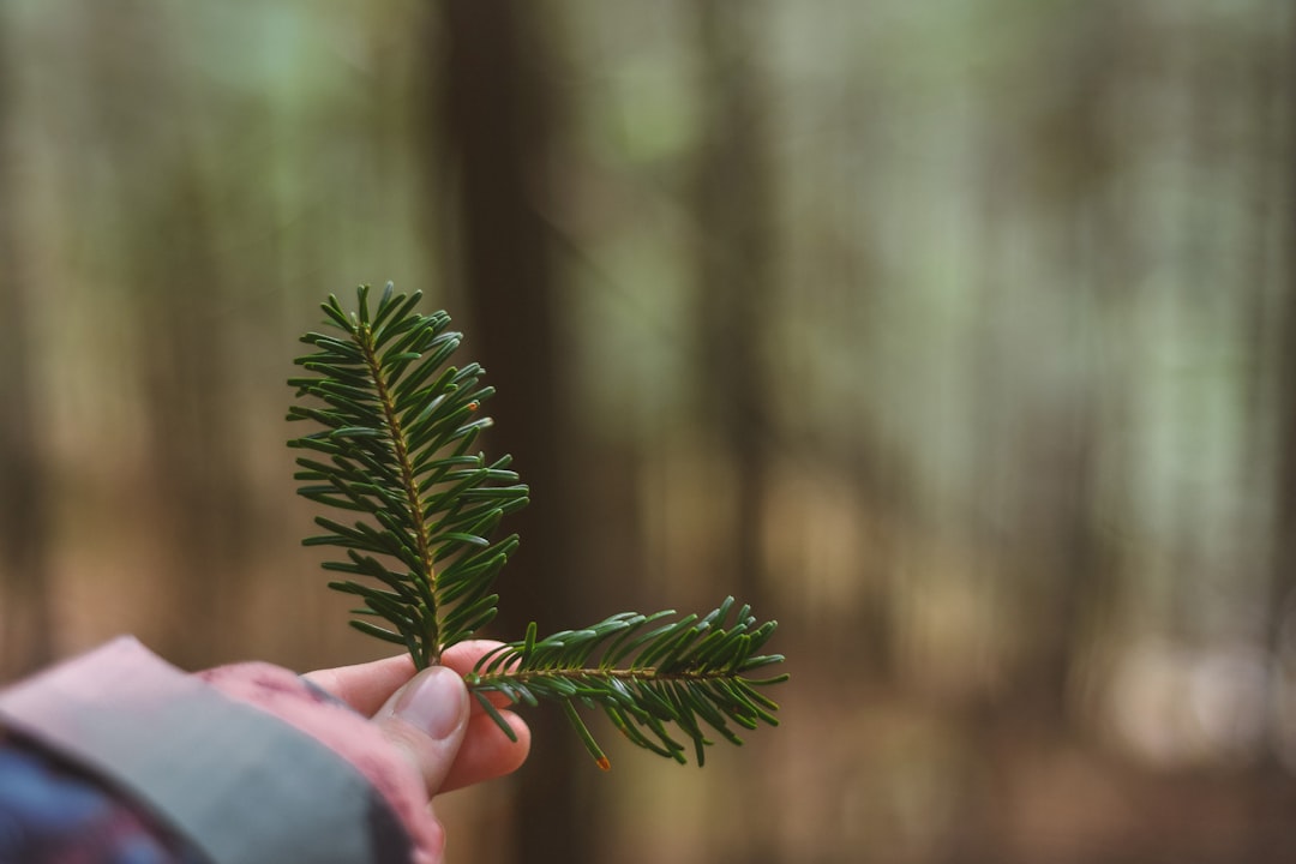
Q: Figure out whether the spot at pixel (222, 723) or the spot at pixel (678, 669) is nearer the camera.
A: Going with the spot at pixel (222, 723).
Q: How far into the scene is the green conifer sprig near (459, 559), counting from the camera?
A: The depth is 25.2 centimeters.
Q: what is distance between the spot at pixel (351, 382) and the green conifer sprig near (459, 559)
A: 4.4 centimeters
Q: Compute the depth of the spot at pixel (424, 595) in camera coordinates.
A: That's 25.0 centimeters.
Q: What's the z-distance of the spot at pixel (351, 382) from the camera?
A: Its depth is about 24.9 centimeters.
